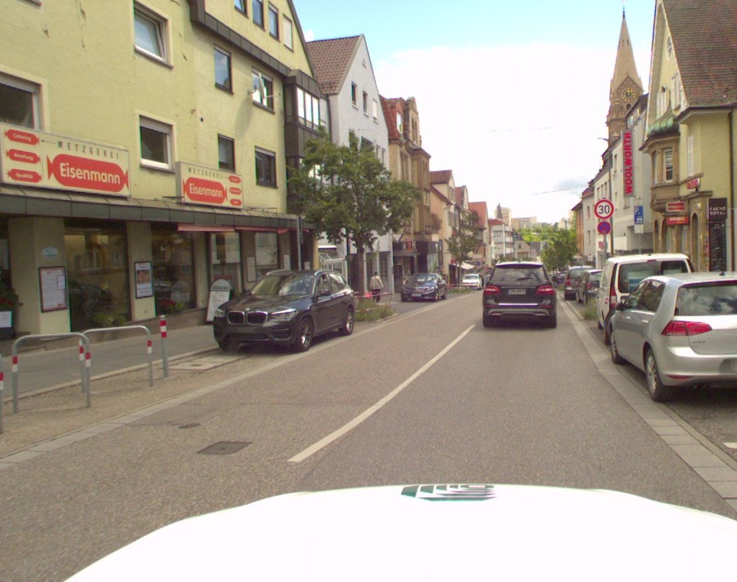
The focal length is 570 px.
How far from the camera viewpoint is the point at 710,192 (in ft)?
66.3

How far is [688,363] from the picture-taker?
18.6ft

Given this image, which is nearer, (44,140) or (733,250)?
(44,140)

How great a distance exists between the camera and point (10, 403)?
25.7 feet

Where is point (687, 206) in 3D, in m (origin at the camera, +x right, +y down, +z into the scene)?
(13.39, -3.47, 22.11)

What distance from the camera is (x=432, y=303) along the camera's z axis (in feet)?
92.9

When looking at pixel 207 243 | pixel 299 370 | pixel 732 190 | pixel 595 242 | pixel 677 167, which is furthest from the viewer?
pixel 595 242

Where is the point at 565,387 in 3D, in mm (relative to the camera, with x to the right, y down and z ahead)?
(2560, 1230, 7086)

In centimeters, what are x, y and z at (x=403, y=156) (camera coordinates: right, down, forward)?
(278, -967, 4115)

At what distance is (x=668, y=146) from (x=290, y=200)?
1660 cm

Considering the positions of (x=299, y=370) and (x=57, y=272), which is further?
(x=57, y=272)

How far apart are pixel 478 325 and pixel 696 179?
41.9ft

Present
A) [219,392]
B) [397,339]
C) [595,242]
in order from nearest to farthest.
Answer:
[219,392] → [397,339] → [595,242]

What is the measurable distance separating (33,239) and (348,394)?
26.4 ft

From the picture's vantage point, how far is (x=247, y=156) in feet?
64.9

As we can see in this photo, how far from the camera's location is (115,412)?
7.17 metres

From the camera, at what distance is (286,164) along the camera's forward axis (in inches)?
891

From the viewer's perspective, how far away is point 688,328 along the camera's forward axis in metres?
5.60

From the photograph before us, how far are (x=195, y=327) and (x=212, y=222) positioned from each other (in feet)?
9.40

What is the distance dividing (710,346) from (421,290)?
73.8 ft

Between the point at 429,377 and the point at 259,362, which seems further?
the point at 259,362

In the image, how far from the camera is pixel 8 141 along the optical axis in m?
10.3

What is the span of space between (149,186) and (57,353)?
510 cm
